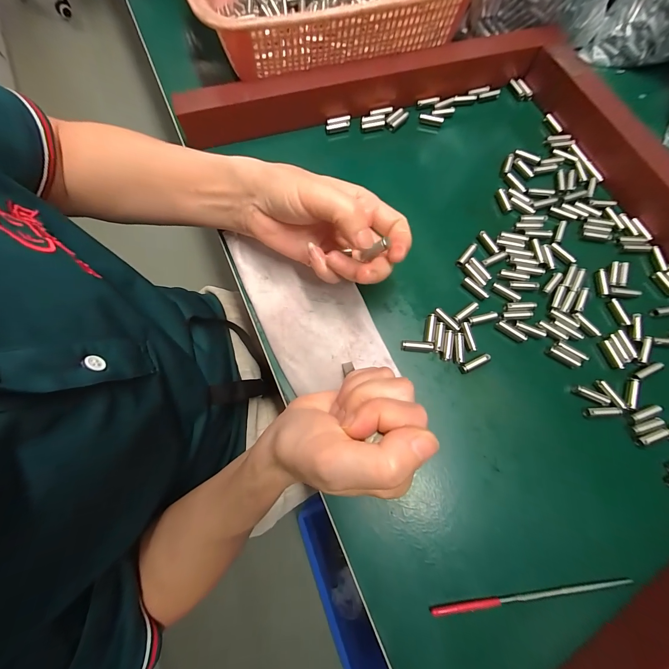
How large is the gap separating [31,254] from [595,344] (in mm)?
401

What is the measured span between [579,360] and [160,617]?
0.38 m

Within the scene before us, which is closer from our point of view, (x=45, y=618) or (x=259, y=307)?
(x=45, y=618)

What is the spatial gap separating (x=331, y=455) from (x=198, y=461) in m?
0.22

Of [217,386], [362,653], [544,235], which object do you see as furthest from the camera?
[362,653]

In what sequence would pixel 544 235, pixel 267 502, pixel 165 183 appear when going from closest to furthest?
pixel 267 502, pixel 165 183, pixel 544 235

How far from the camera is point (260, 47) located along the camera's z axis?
0.27 meters

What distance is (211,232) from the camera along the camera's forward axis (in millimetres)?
1047

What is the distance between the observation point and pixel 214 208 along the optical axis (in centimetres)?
22.5

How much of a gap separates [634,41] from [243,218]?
1.537 feet

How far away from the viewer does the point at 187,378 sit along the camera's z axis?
0.28m

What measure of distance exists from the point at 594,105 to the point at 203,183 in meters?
0.36

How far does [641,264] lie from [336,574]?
0.93 metres

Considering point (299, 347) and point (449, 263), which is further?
point (449, 263)

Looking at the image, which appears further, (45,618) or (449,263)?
(449,263)

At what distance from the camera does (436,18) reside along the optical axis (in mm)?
287

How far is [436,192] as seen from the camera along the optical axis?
0.51m

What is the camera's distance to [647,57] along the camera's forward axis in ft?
1.06

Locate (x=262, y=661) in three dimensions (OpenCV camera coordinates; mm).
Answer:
(-154, 699, 624)

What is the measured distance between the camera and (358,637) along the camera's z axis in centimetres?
71.9

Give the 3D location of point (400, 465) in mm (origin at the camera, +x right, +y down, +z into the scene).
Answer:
(27, 54, 120)

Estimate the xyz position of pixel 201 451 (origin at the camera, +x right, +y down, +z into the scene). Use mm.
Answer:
(-135, 118, 296)

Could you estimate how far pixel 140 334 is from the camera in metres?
0.22
